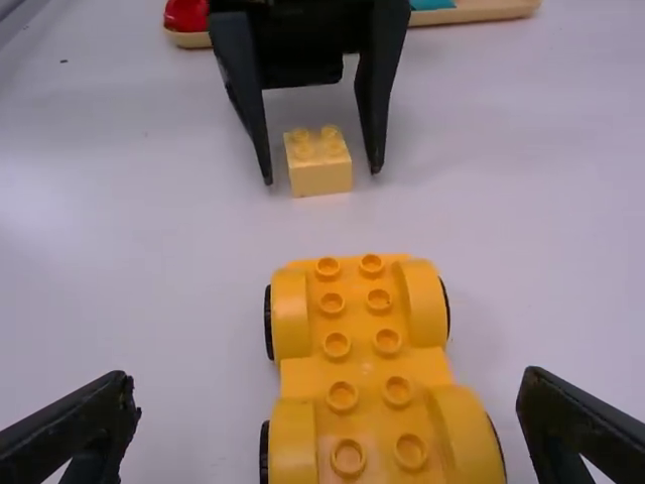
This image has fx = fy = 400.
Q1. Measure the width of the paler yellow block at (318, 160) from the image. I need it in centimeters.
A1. 3.2cm

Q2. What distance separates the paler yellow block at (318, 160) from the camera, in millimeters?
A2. 198mm

